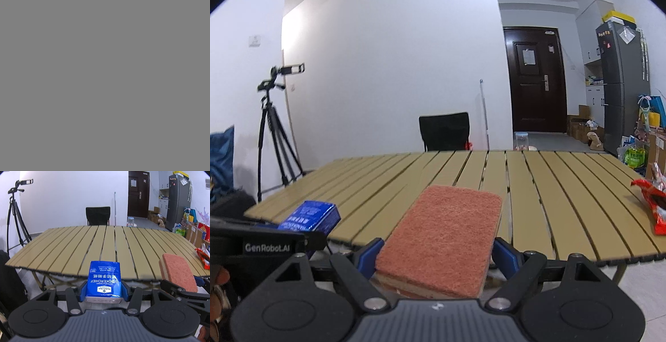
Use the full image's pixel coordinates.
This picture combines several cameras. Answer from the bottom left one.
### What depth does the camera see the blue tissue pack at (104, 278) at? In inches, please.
approximately 6 in

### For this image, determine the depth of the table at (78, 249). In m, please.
approximately 0.42 m

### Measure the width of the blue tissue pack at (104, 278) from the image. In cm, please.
approximately 5 cm

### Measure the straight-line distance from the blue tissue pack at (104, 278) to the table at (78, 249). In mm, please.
approximately 303 mm

